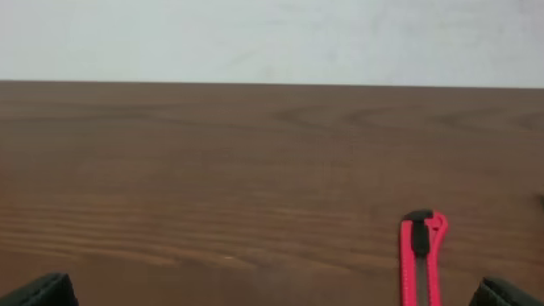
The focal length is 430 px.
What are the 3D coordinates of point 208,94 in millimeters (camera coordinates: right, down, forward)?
(-88, -81, 592)

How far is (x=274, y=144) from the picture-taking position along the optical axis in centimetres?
47.6

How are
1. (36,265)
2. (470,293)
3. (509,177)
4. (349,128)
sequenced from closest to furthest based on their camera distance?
1. (470,293)
2. (36,265)
3. (509,177)
4. (349,128)

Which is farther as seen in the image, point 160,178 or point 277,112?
point 277,112

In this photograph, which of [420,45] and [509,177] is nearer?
[509,177]

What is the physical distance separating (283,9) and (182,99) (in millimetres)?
180

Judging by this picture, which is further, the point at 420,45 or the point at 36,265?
the point at 420,45

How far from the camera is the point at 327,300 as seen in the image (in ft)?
0.978

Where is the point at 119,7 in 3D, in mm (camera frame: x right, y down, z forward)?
(-200, -190, 553)

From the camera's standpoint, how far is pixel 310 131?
49.9 cm

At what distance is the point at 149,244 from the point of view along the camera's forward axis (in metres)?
0.349

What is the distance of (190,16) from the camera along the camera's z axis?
1.816 ft

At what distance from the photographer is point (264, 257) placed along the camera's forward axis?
0.334 metres

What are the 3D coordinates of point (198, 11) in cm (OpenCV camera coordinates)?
(-9.5, -18.3, 54.8)

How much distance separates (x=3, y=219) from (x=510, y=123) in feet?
1.785

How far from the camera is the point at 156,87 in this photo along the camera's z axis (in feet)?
2.027

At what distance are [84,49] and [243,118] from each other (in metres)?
0.254

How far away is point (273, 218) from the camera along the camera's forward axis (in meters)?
0.373

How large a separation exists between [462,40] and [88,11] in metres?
0.490

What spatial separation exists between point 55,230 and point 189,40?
309 millimetres

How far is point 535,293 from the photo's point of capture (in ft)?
0.982

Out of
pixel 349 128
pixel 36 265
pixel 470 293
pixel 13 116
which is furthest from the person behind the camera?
pixel 13 116

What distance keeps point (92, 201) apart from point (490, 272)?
1.121 feet
